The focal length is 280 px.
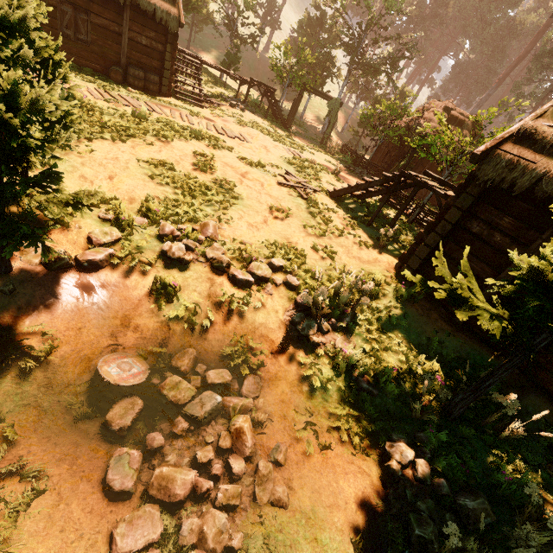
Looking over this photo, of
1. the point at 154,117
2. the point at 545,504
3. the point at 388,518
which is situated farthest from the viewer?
the point at 154,117

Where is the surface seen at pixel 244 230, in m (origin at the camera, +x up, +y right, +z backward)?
(1.30, -0.91, -7.77)

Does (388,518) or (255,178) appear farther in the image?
(255,178)

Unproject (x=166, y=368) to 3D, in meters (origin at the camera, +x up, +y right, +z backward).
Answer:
(-1.67, -2.00, -5.02)

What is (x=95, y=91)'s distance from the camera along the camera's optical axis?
10.8 meters

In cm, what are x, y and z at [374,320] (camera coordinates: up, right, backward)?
(-107, 236, -664)

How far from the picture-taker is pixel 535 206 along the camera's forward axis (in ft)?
19.3

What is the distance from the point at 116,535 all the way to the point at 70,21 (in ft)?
58.0

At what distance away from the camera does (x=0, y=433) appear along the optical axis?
11.6 ft

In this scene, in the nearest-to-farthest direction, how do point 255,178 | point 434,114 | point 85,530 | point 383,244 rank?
point 85,530 < point 383,244 < point 255,178 < point 434,114

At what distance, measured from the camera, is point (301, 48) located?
21375 mm

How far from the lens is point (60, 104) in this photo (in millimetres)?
3414

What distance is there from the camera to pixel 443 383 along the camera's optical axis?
5535 millimetres

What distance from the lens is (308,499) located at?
399 centimetres

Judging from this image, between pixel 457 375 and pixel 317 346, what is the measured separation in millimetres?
3067

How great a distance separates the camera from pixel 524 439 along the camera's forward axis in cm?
521

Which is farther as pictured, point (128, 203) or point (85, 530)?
point (128, 203)

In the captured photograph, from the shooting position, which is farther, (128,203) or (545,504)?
(128,203)

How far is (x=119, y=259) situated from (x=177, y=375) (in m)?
2.67

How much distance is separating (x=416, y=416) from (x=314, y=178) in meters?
10.9

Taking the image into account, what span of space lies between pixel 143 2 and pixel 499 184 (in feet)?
52.6

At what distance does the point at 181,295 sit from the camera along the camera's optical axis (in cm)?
557

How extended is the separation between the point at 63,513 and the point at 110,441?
2.89ft
